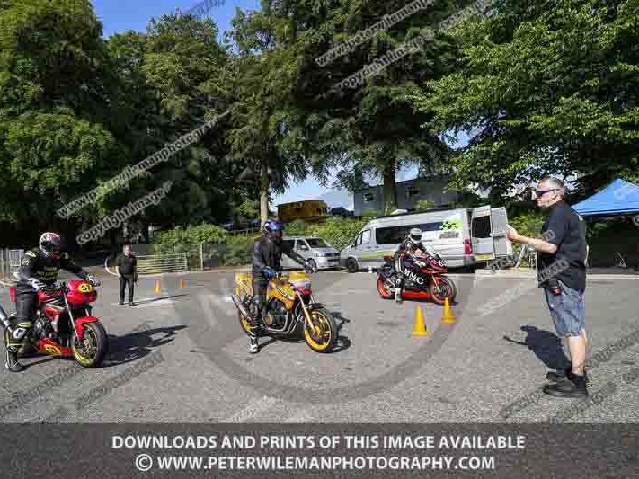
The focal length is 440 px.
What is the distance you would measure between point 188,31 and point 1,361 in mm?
41891

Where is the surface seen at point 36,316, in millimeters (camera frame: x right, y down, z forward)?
(-3773, 1030, 5805)

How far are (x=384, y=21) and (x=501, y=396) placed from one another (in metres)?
25.5

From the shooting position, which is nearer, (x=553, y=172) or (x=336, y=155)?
(x=553, y=172)

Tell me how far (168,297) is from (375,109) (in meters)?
18.2

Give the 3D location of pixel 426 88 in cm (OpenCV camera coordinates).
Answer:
(656, -926, 2674)

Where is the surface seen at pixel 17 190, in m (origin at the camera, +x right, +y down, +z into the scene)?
(-18.30, -3.00, 26.40)

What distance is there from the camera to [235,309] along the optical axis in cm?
1026

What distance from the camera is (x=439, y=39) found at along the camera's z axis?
85.9 feet

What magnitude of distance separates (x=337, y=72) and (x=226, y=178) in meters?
16.7

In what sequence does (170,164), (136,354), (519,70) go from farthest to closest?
(170,164), (519,70), (136,354)

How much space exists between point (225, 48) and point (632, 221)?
3643 centimetres

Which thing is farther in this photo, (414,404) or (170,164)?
(170,164)

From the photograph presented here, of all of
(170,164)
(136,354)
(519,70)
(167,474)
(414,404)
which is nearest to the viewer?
(167,474)

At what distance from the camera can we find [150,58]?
37.2 meters

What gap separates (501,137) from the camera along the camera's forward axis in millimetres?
22790

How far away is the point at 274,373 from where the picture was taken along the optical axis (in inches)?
204

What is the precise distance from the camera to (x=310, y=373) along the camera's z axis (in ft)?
16.8

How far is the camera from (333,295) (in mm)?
12453

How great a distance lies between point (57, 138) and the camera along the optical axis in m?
25.3

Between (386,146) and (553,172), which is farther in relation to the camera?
(386,146)

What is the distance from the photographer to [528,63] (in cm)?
1918

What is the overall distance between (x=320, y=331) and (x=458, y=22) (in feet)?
77.3
